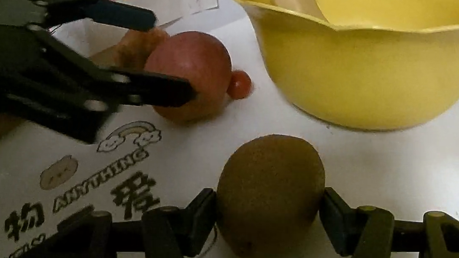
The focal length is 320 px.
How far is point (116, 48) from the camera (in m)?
0.272
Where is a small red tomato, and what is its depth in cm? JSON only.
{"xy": [239, 88], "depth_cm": 26.7}
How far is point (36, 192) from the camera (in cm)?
20.0
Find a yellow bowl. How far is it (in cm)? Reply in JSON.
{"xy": [396, 50], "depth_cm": 14.7}
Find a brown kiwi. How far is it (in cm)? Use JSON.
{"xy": [272, 183], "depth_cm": 12.1}
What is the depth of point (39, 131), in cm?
26.6
